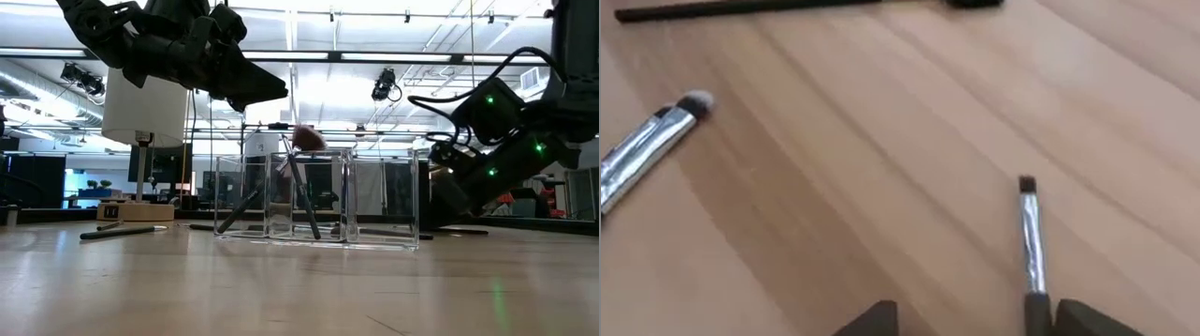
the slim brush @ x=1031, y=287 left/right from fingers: 12 mm right
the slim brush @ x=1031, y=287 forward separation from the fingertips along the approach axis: 9 mm
